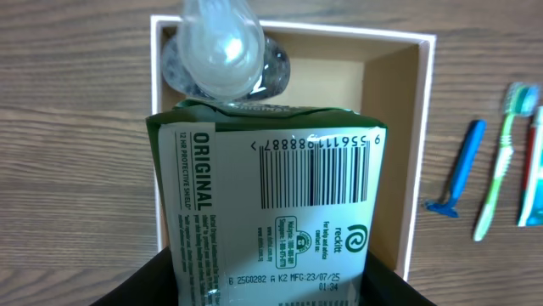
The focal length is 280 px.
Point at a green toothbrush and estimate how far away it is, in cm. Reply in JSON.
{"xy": [521, 102], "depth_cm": 29.7}
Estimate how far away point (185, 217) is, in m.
0.06
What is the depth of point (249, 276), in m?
0.07
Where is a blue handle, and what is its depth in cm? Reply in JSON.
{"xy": [476, 133], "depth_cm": 30.3}
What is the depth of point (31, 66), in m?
0.25
